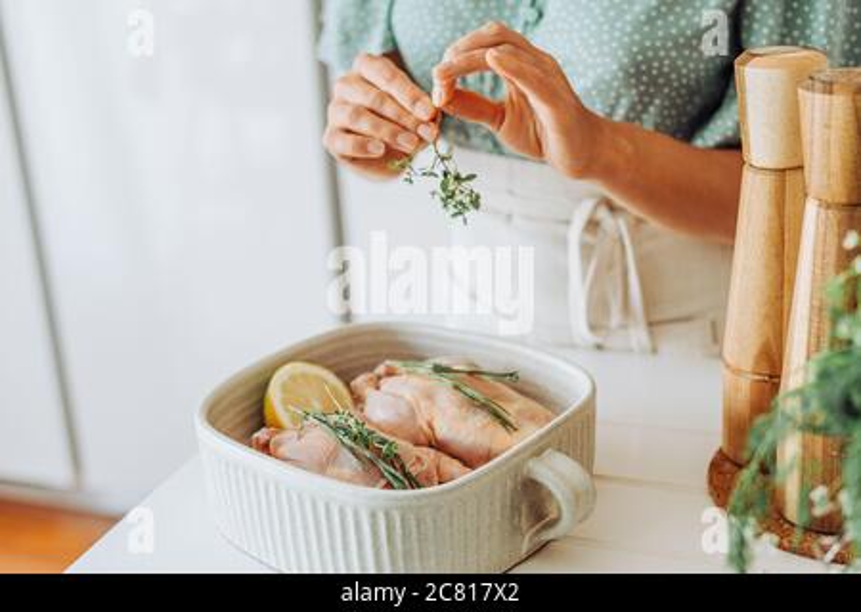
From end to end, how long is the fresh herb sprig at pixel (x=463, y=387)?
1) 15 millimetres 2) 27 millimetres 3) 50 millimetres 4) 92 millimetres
4) 92 millimetres
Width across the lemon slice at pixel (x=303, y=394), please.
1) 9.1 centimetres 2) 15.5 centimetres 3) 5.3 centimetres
3) 5.3 centimetres
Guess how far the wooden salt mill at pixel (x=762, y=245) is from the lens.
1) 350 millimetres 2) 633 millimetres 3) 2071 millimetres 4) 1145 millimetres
4) 1145 millimetres
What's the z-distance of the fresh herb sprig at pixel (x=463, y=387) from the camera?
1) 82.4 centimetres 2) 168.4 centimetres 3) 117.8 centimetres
3) 117.8 centimetres
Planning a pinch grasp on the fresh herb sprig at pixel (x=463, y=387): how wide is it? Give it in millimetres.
17 millimetres
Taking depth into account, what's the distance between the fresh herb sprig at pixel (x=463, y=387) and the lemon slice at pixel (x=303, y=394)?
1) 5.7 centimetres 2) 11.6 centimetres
2) 11.6 centimetres
